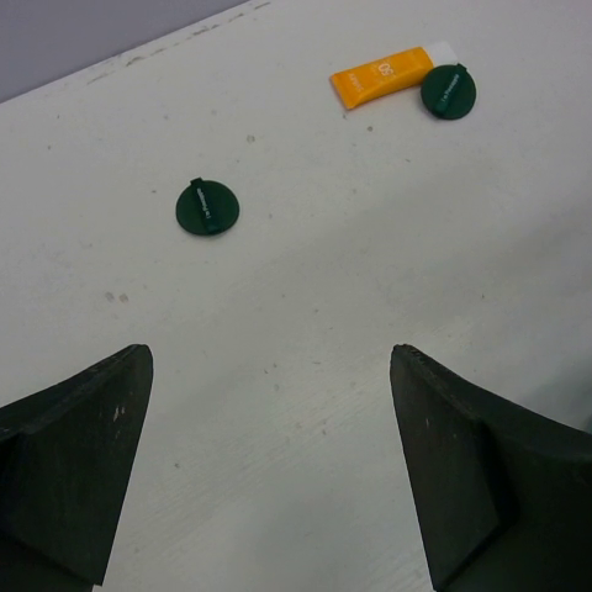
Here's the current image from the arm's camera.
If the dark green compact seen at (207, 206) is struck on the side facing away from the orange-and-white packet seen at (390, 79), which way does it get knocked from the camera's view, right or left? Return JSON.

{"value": "right"}

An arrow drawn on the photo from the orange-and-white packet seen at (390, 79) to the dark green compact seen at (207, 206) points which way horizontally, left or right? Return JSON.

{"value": "left"}

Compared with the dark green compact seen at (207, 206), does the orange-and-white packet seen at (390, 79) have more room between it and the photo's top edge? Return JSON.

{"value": "no"}

